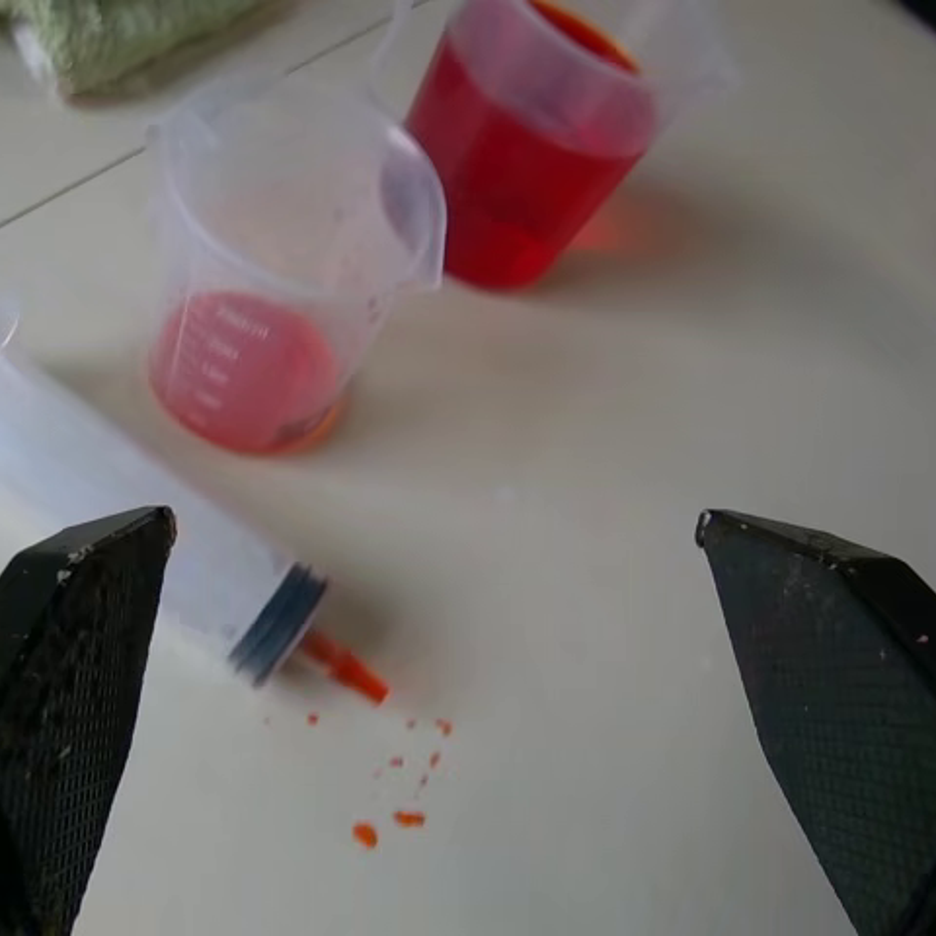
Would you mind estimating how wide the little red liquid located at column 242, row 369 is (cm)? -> Somewhere near 5.8 centimeters.
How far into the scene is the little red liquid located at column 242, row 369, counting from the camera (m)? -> 0.220 meters from the camera.
